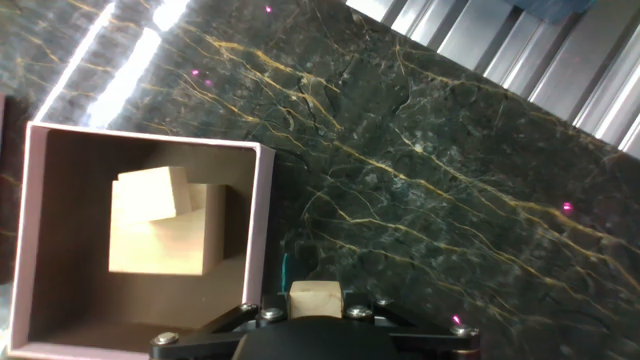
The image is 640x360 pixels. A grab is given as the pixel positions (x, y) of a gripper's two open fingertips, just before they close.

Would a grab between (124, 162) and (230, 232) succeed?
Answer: Yes

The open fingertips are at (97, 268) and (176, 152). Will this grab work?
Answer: Yes

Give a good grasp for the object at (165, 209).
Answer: [[90, 207], [228, 212]]

